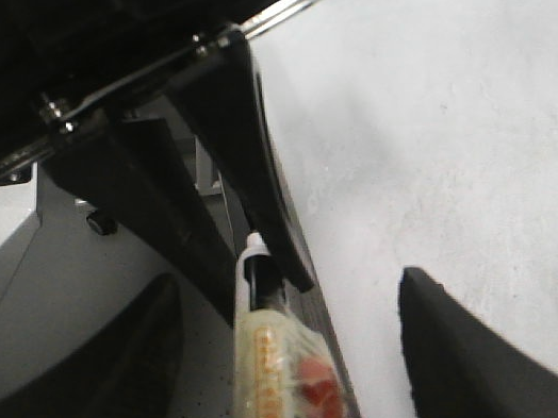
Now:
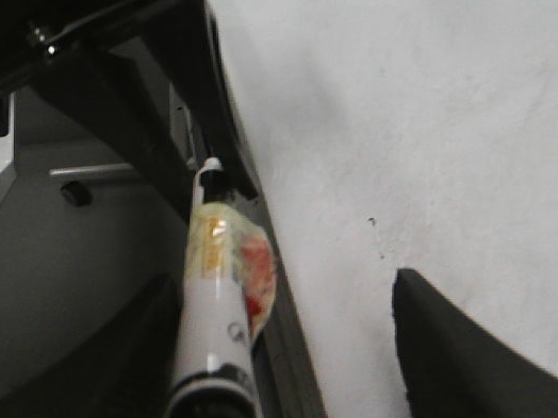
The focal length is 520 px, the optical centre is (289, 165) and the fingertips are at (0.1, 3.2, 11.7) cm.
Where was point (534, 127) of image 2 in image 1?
out of view
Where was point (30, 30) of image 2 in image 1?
[44, 104]
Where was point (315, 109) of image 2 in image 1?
[365, 150]
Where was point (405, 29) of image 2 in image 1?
[469, 57]
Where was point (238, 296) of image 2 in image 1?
out of view
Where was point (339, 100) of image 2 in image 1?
[392, 141]
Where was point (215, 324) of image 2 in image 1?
out of view
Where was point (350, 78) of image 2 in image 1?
[405, 115]
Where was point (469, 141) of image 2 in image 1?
out of view
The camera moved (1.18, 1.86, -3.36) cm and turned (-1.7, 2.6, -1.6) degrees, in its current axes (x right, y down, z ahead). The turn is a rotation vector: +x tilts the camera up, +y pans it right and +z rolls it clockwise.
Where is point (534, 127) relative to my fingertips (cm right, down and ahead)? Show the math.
Match in image 1: out of view, so can't triangulate
Depth by eye ≈ 22.7 cm
Right of the camera = (x − centre x) × depth / focal length = (534 − 289) × 22.7 / 520 = 10.7 cm
Down from the camera = (y − centre y) × depth / focal length = (127 − 165) × 22.7 / 520 = -1.7 cm
From the fingertips = (right, down, depth) − fingertips = (10.7, -1.7, 22.7) − (0.1, 3.2, 11.7) = (10.6, -4.9, 11.0) cm
Between the fingers? no
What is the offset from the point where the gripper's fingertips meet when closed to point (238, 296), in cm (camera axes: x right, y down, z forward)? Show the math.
Match in image 1: out of view, so can't triangulate
Depth by eye ≈ 11.5 cm
Right of the camera = (x − centre x) × depth / focal length = (238 − 289) × 11.5 / 520 = -1.1 cm
Down from the camera = (y − centre y) × depth / focal length = (296 − 165) × 11.5 / 520 = 2.9 cm
From the fingertips = (right, down, depth) − fingertips = (-1.1, 2.9, 11.5) − (0.1, 3.2, 11.7) = (-1.2, -0.3, -0.2) cm
Between the fingers? yes
